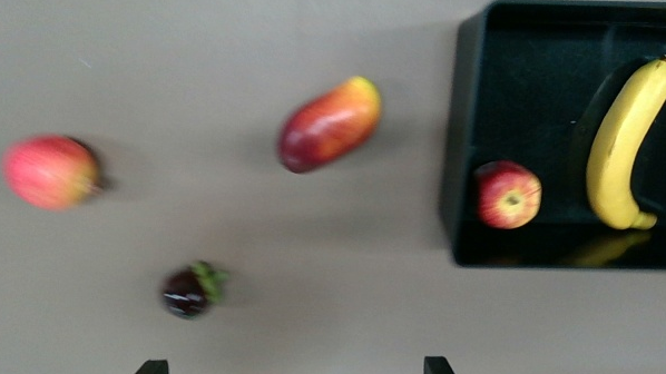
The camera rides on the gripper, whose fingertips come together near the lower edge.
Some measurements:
Shift needed to aim at the red apple near [509, 189], excluding any forward motion (m)?
Move 0.191 meters right and 0.054 meters up to align with the red apple near [509, 189].

is the gripper right of the box near [541, 66]
Answer yes or no.
no

How far into the scene is the red apple near [509, 189], counting from the camera (m)?
The depth is 0.426 meters.

Along the approach direction, how far must the gripper still advance to reach the box near [541, 66] (m)?
Roughly 0.300 meters ahead of the tips.

